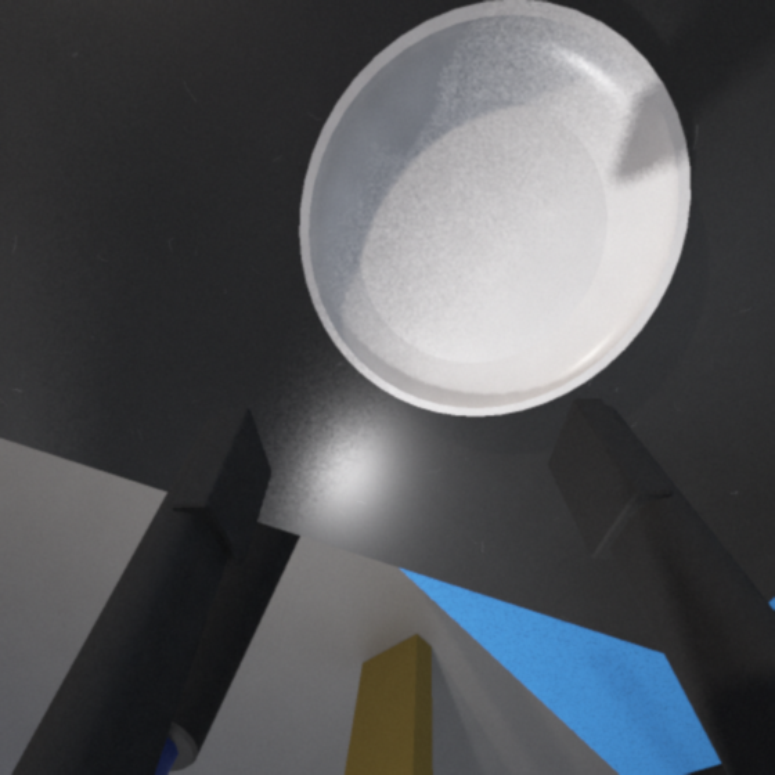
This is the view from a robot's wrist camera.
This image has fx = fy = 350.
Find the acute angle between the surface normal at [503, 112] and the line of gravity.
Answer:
0°.
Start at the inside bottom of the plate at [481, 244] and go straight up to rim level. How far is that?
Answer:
1.5 cm.
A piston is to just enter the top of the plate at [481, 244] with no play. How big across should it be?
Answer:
16.6 cm.
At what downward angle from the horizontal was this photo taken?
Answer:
70°.
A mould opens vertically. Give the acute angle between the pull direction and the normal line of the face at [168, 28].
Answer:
0°.
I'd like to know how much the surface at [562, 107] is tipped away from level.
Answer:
21°.
